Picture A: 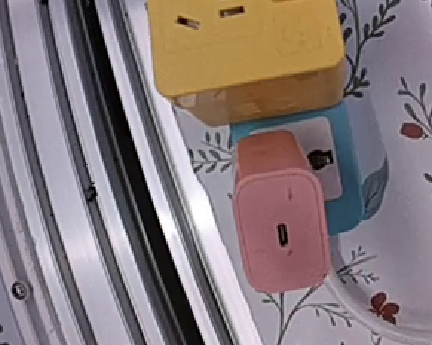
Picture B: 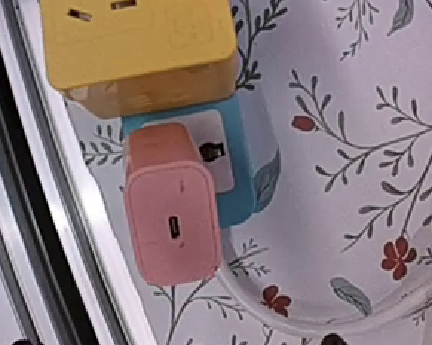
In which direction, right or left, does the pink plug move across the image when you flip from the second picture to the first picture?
Right
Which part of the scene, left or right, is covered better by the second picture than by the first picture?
Right
